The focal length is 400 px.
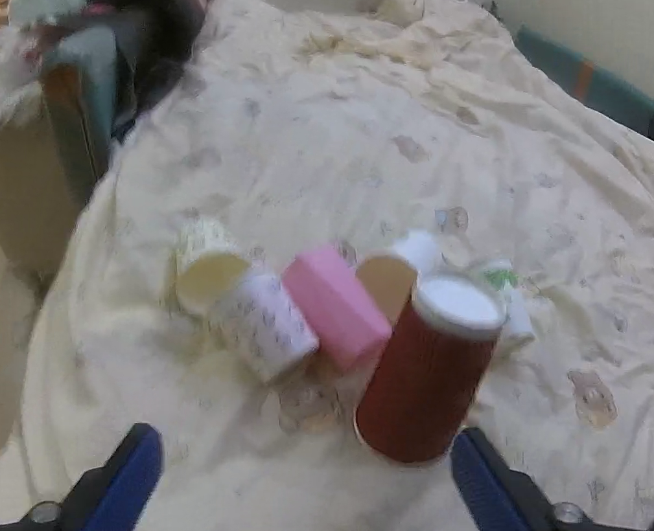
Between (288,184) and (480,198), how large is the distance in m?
0.268

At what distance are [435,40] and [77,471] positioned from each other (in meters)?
1.436

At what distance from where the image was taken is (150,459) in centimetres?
9.1

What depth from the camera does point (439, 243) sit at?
0.470m

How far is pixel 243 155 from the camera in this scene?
0.526m

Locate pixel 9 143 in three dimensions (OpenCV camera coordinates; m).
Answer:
(-0.624, -0.276, 0.589)

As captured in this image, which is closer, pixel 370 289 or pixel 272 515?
pixel 272 515

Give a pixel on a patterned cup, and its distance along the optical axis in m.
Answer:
(264,328), 0.284 m

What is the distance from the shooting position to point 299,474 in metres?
0.250

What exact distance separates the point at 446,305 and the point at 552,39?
1.666 meters

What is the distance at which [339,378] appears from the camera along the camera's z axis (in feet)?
1.051

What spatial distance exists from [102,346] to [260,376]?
5.12 inches

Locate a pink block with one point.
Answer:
[336, 309]

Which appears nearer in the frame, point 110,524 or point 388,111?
point 110,524

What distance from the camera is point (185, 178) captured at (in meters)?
0.442

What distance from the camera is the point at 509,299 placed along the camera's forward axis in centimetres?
34.1

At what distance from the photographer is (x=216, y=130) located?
53.5 cm

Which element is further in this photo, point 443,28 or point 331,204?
point 443,28

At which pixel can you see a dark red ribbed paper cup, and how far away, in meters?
(423, 375), 0.228 meters

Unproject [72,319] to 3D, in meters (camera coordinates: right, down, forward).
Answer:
(-0.203, 0.037, 0.271)

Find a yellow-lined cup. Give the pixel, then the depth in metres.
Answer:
(206, 267), 0.319 metres
